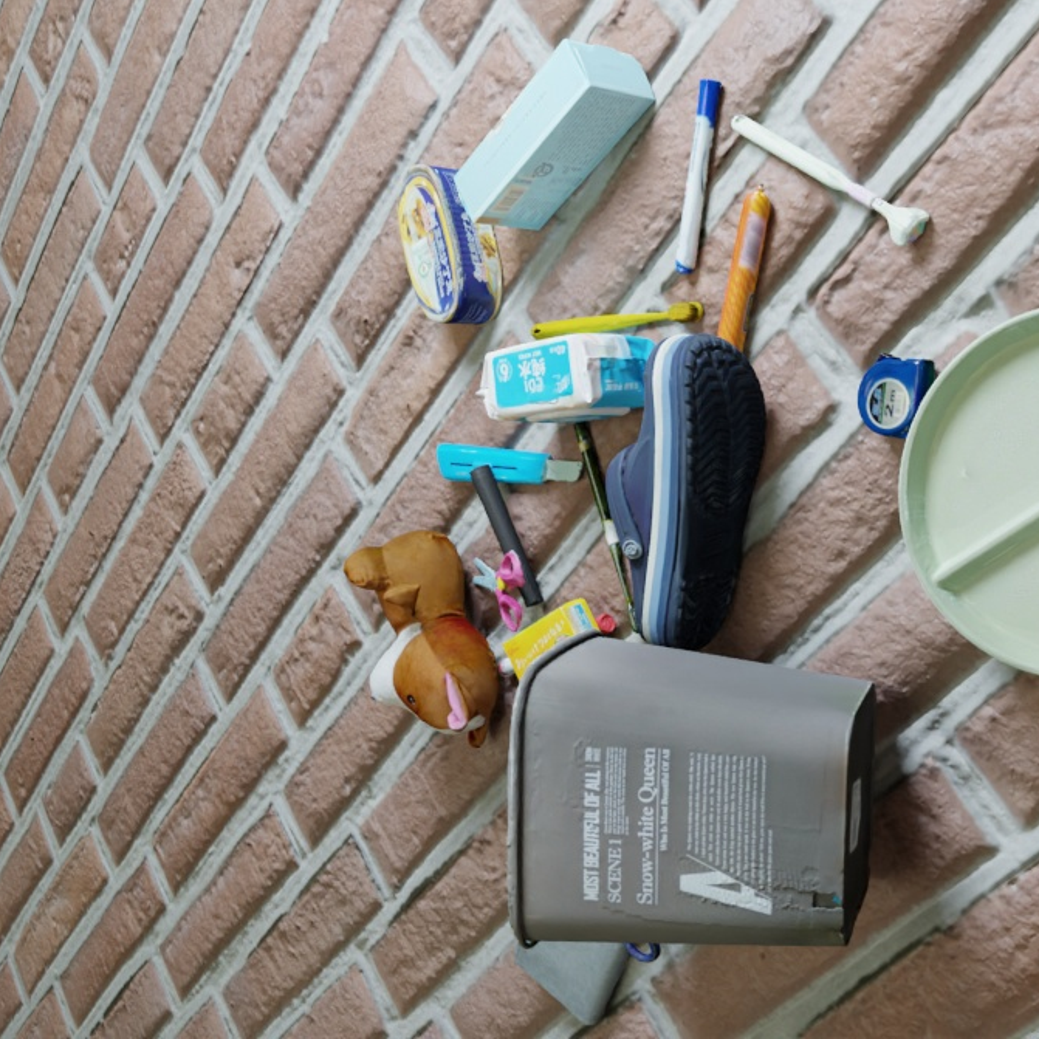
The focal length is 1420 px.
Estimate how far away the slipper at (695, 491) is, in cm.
106.2
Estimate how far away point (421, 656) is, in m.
1.21
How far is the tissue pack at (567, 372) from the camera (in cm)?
114.2
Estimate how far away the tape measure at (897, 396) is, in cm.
97.1
